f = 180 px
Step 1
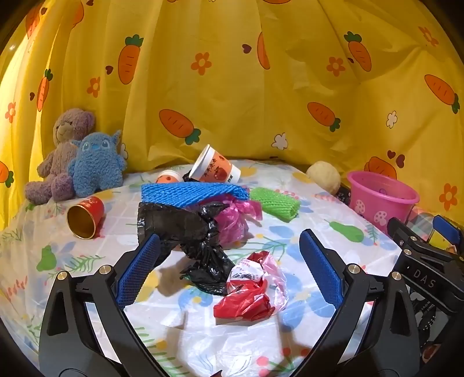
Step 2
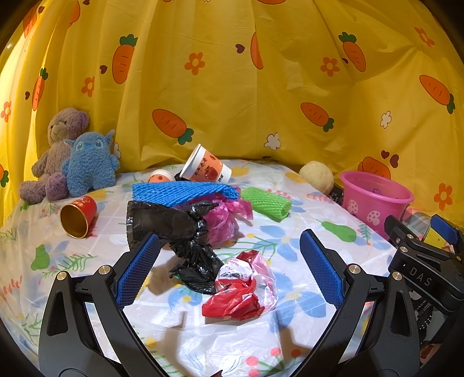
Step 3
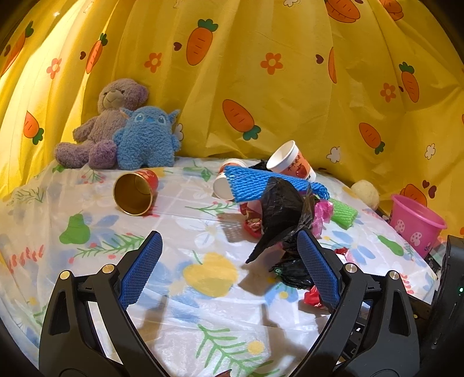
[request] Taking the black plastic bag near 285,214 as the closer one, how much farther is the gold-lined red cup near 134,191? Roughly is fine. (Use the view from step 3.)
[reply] I'd say 148mm.
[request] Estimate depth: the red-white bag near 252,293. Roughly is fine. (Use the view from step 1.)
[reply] I'd say 152mm.
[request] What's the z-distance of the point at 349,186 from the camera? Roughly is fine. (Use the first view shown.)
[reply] Maybe 646mm.
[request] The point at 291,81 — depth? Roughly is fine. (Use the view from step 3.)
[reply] 459mm or so.
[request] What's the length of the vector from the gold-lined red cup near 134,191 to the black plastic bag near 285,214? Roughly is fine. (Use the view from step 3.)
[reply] Roughly 261mm.
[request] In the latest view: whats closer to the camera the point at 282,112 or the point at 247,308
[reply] It's the point at 247,308.
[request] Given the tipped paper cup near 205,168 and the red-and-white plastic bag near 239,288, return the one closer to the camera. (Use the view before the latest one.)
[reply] The red-and-white plastic bag sits closer.
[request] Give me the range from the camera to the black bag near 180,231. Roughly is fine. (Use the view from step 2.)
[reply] About 177mm from the camera.
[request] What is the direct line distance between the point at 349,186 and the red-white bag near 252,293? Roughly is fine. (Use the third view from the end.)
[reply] 709mm or so.
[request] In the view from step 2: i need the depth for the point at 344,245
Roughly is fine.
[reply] The point at 344,245 sits about 266mm away.
